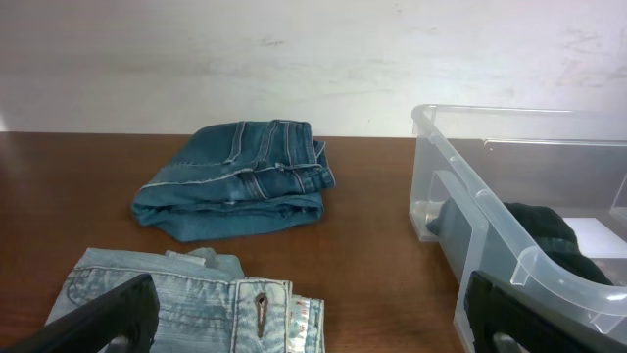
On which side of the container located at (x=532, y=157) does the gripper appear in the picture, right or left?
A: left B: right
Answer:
A
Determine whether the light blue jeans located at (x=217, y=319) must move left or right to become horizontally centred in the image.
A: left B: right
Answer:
B
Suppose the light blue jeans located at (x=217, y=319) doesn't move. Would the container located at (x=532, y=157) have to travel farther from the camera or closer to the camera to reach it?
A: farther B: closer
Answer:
B
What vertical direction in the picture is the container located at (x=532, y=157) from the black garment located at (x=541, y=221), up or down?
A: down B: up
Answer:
B
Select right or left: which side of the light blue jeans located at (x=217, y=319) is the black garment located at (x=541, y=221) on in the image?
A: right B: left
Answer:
A
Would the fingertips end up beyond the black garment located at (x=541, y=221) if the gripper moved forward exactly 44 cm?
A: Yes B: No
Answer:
A
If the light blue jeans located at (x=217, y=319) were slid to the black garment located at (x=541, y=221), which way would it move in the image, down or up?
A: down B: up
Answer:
B
